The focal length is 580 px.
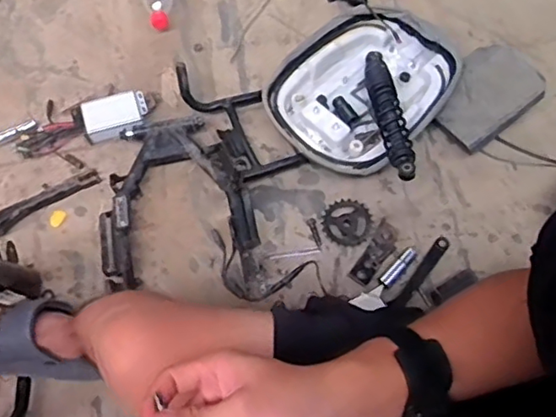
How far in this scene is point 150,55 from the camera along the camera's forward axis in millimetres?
1123

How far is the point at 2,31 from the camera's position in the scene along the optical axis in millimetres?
1135

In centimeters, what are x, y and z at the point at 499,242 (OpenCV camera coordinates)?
(37.2, 5.7, 96.1)

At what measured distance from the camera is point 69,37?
113.9 centimetres

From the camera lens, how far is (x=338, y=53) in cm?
106.9

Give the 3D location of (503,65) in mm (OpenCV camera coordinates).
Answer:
(390, -247, 988)

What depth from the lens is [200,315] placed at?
496 millimetres

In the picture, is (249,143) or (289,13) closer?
(249,143)

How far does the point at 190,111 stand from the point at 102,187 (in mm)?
207

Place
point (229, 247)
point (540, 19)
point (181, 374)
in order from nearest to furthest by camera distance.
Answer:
point (181, 374)
point (229, 247)
point (540, 19)

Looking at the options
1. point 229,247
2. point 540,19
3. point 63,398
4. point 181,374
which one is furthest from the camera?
point 540,19

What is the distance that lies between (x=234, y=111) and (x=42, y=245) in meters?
0.399

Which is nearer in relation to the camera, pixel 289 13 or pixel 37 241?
pixel 37 241

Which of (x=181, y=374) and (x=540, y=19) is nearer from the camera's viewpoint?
(x=181, y=374)

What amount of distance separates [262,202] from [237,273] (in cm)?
13.8

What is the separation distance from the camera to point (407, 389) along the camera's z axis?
41.1 cm

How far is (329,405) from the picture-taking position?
0.386 m

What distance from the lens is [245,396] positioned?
1.238 ft

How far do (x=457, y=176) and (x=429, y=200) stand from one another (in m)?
0.067

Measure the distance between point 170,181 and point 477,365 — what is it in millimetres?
711

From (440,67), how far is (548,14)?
0.249 meters

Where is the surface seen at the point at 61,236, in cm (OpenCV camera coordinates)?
(-36.1, 4.7, 98.4)

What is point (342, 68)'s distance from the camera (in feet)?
3.485
